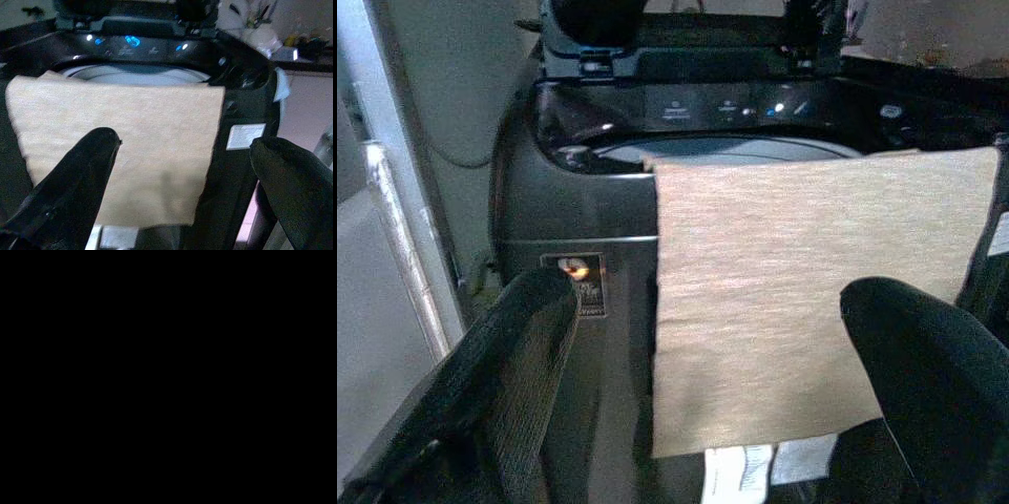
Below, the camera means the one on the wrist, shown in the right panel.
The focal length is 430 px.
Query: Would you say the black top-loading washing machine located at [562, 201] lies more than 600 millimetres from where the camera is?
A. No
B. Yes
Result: A. No
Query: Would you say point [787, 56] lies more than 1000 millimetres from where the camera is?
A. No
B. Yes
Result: A. No
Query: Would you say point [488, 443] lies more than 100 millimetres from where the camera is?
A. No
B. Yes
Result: A. No
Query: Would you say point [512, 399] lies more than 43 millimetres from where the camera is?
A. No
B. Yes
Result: B. Yes
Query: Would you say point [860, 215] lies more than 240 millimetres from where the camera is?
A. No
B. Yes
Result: B. Yes
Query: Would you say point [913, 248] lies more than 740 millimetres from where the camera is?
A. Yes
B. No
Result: B. No
